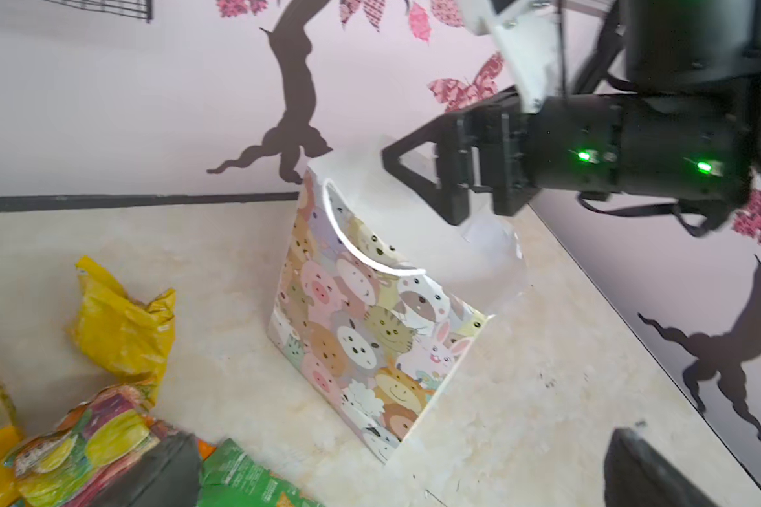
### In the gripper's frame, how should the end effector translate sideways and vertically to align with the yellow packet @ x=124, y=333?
left: 0.273 metres; down: 0.215 metres

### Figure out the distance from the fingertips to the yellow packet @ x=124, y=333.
about 0.450 metres

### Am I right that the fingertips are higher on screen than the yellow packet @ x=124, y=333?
no

